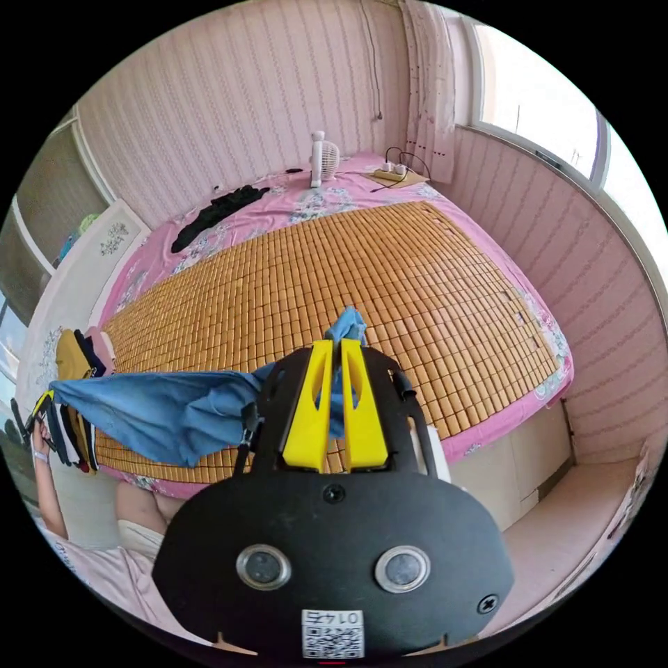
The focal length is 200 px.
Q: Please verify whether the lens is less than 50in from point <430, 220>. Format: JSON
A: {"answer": true}
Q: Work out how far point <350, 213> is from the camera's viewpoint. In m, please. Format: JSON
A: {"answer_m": 0.688}
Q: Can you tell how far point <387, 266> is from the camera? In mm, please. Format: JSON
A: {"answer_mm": 527}
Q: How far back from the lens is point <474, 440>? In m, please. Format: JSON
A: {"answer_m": 0.311}
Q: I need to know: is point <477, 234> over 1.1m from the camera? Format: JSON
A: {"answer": false}
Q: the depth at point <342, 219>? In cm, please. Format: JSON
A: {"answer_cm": 67.2}
